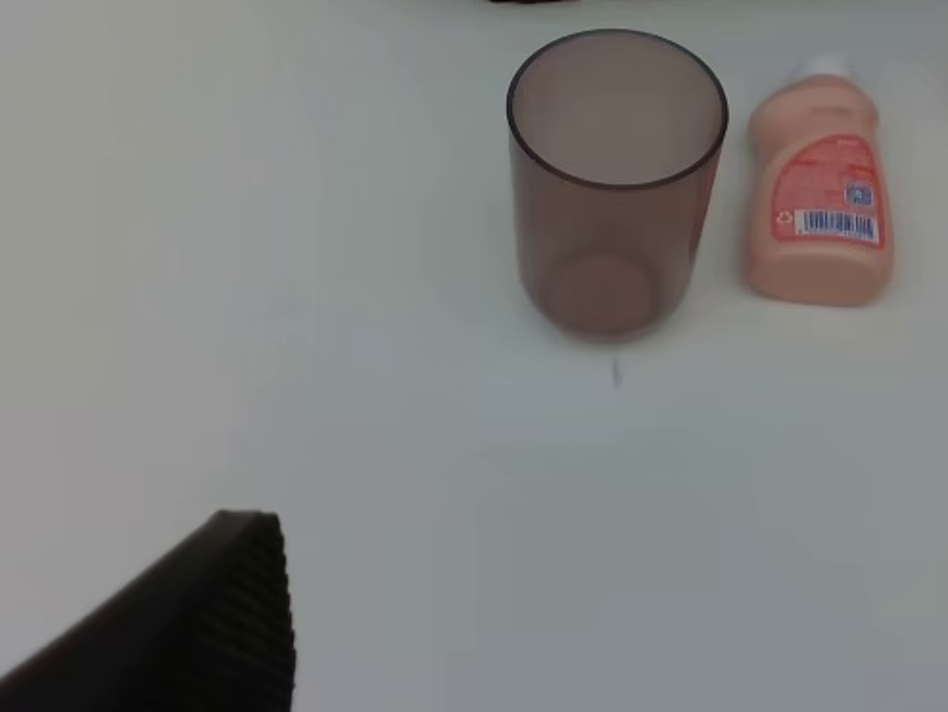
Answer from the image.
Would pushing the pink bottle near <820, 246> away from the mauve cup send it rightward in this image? yes
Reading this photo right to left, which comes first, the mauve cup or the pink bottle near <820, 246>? the pink bottle
